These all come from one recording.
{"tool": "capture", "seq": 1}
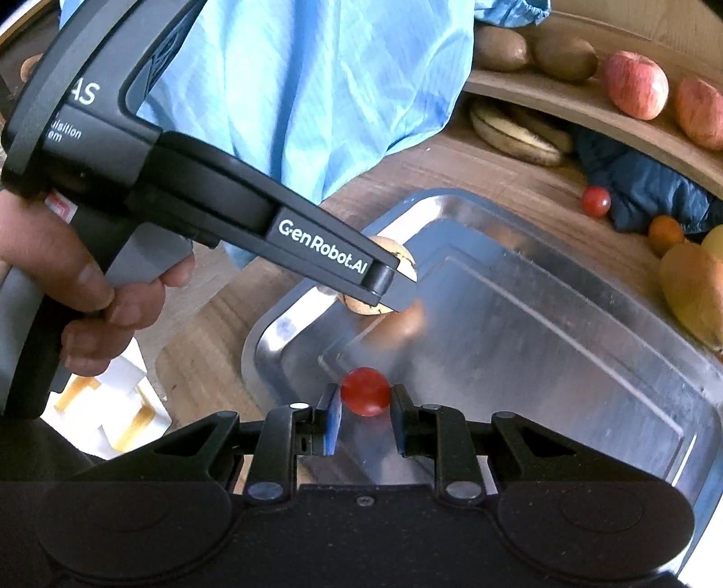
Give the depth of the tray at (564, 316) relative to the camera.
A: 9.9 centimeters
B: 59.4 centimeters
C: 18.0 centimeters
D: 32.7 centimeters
C
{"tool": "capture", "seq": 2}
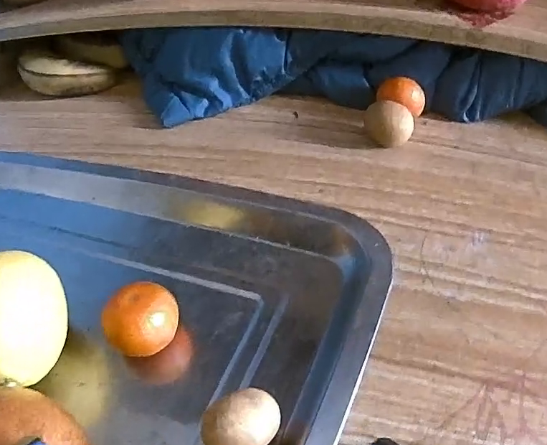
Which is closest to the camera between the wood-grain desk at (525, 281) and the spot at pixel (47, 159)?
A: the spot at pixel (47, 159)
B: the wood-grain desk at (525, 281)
B
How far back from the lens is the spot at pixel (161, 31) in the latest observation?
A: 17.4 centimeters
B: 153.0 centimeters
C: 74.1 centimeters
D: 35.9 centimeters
D
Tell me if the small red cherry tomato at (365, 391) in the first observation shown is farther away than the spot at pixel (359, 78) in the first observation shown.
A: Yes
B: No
B
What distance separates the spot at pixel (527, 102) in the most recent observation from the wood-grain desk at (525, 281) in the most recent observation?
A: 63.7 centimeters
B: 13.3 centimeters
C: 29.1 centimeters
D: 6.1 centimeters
B
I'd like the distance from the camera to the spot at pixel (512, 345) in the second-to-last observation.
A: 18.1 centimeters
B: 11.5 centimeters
A
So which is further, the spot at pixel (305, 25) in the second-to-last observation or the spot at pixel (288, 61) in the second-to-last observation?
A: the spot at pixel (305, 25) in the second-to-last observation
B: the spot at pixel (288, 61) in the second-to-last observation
B
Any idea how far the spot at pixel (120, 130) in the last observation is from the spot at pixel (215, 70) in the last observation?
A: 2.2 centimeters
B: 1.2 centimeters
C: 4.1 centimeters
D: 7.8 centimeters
D
